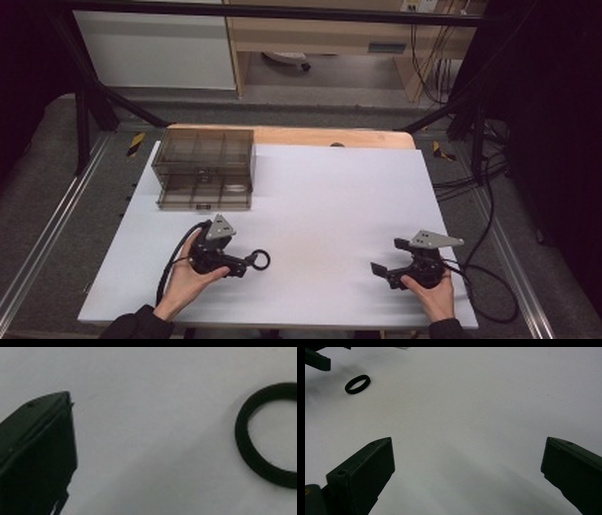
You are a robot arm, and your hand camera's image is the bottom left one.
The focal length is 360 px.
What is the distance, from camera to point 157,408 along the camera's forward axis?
15.0cm

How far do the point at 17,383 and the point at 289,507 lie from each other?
124 mm

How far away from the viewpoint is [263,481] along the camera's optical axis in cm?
13.5

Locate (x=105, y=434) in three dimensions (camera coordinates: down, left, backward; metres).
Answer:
(0.001, 0.017, -0.148)

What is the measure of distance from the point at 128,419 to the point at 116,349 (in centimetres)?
3.6

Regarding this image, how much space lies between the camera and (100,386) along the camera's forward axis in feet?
0.51

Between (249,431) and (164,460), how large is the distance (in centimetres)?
3.7

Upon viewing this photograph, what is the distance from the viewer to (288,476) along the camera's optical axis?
132mm

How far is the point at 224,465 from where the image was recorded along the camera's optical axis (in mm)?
139

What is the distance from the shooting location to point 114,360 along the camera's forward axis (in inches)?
6.33

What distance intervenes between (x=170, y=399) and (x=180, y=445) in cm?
2.1

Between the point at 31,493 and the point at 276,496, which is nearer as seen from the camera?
the point at 31,493

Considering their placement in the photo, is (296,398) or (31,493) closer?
(31,493)

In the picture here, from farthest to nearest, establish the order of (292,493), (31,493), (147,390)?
1. (147,390)
2. (292,493)
3. (31,493)

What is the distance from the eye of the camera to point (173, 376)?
15.5 cm

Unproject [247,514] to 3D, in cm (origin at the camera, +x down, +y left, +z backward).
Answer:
(3.1, -3.7, -13.2)

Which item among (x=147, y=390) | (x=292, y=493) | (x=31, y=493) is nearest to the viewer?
(x=31, y=493)

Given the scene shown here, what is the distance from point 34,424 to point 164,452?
0.07m

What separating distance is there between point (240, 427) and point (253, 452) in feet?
0.04

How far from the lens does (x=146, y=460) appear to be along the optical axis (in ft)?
0.47

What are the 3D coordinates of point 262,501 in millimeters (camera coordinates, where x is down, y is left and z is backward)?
(26, -43, -133)

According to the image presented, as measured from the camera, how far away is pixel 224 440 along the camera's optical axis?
0.468 ft

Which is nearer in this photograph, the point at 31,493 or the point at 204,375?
the point at 31,493
